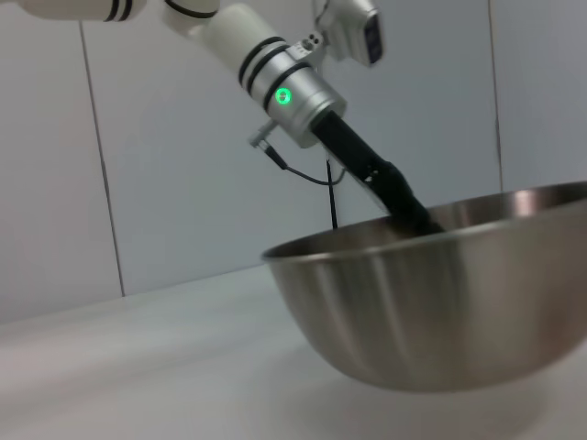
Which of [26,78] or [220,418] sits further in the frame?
[26,78]

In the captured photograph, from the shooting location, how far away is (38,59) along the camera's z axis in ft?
2.705

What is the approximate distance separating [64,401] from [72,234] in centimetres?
40.9

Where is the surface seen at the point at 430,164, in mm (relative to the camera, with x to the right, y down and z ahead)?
(195, -85, 830)

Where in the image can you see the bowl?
[439, 302]

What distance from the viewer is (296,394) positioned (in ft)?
1.432

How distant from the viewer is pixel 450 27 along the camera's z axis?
0.770 metres

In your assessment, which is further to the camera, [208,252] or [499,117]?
[208,252]

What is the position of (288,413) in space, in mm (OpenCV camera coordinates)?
(-8, 140, 406)

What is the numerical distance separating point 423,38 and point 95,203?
0.553m

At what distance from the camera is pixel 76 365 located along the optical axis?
1.918ft

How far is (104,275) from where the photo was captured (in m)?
0.875

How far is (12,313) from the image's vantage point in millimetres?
825

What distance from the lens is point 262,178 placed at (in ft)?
3.228

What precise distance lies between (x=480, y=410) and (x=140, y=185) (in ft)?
2.189

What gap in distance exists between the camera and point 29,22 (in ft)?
2.682

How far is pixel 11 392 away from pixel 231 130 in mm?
549
